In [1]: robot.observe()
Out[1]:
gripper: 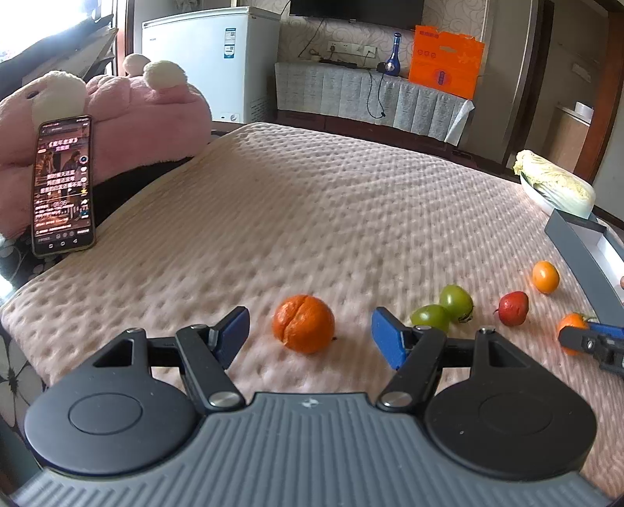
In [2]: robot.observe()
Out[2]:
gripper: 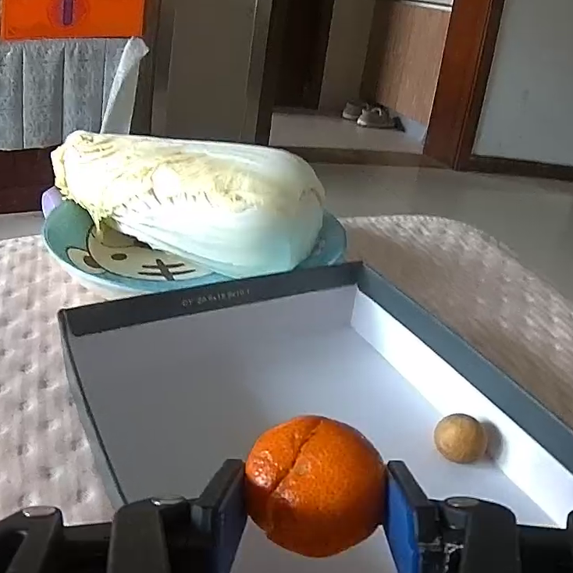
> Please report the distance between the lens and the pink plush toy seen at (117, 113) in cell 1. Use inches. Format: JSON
{"answer_in": 10.9}
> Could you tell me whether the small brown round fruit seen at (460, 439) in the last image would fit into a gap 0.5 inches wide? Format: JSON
{"answer": false}
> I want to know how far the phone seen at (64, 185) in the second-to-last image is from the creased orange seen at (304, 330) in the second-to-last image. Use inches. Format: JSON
{"answer_in": 11.5}
